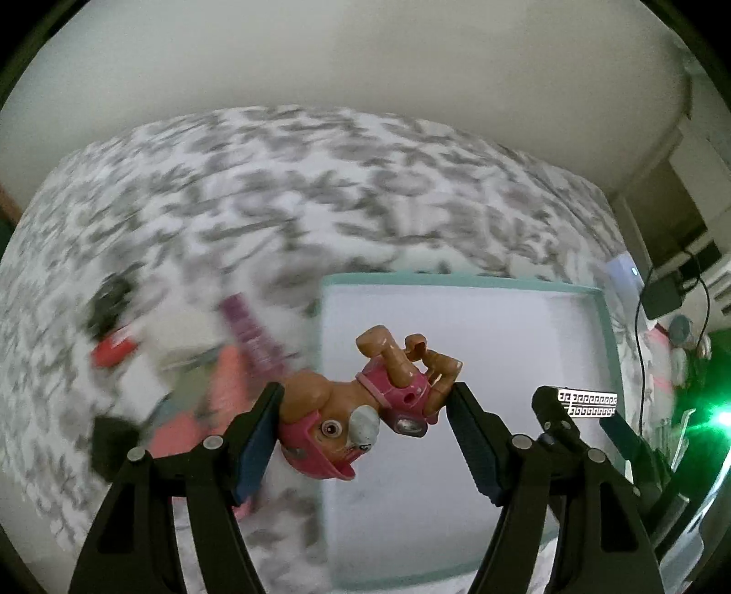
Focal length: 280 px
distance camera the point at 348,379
20.1 cm from the camera.
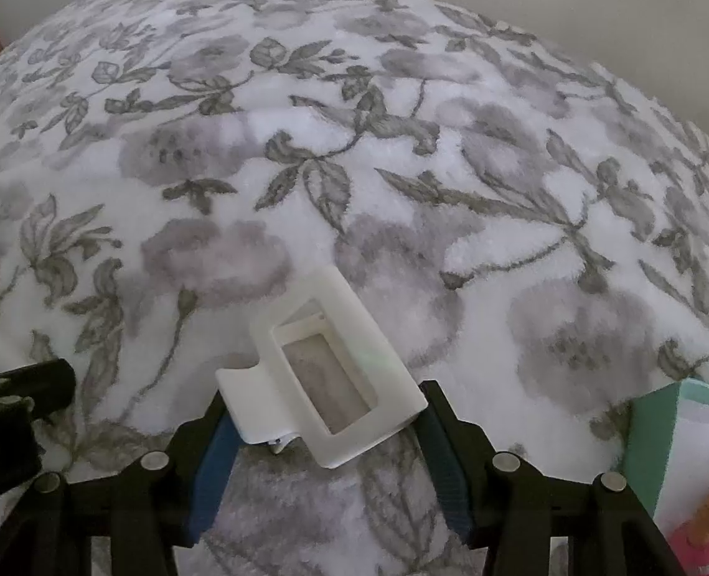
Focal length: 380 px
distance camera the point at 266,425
9.4 cm from the camera.
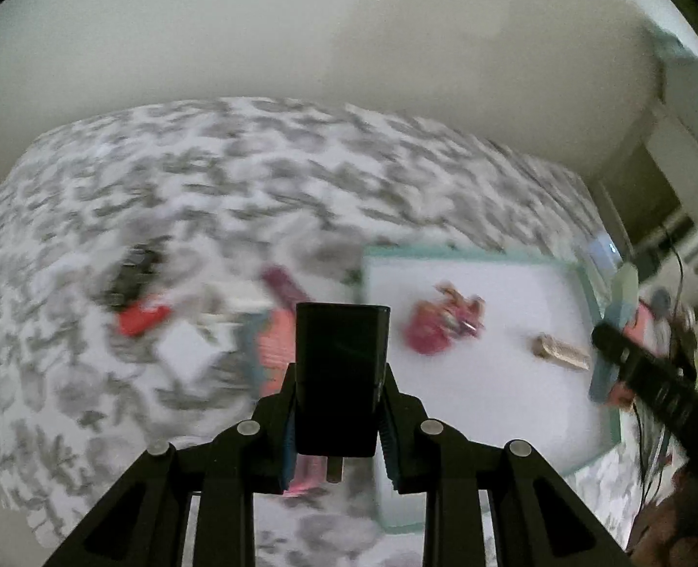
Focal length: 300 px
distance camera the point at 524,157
43.2 cm from the camera.
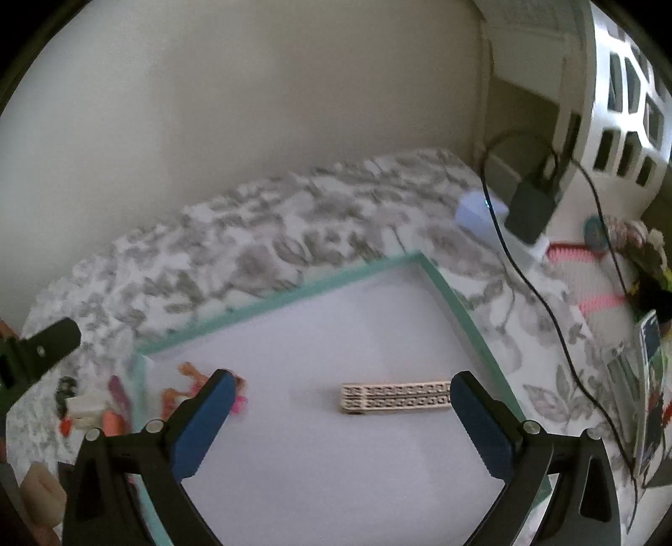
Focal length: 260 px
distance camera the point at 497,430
6.3 cm from the camera.
